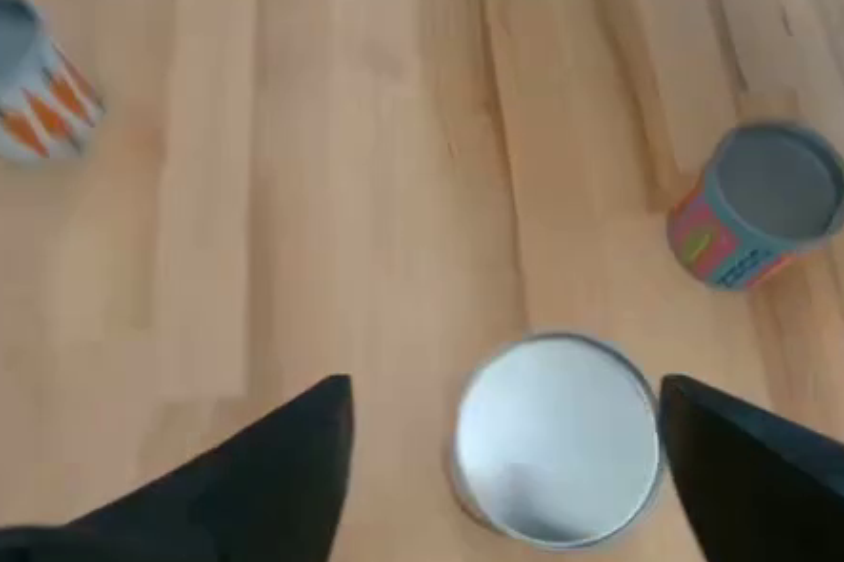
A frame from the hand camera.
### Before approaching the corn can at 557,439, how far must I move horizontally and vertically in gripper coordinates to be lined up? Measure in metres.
Move the gripper 0.02 metres right and 0.06 metres down.

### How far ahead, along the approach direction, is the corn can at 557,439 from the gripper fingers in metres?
About 0.07 metres, forward only.

